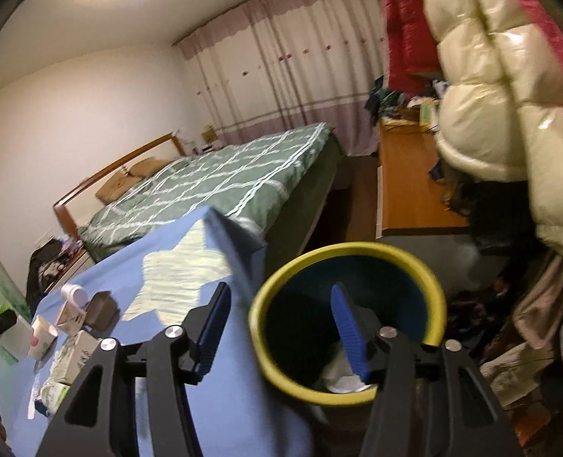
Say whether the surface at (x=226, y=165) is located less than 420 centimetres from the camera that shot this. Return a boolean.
true
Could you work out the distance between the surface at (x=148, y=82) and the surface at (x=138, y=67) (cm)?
30 centimetres
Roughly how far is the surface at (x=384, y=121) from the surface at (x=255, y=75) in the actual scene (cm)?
199 centimetres
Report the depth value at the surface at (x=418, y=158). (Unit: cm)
83 centimetres
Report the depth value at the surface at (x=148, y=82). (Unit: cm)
235 centimetres
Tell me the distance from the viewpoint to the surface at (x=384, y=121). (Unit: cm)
151 centimetres
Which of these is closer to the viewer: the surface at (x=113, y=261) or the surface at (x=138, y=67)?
the surface at (x=113, y=261)
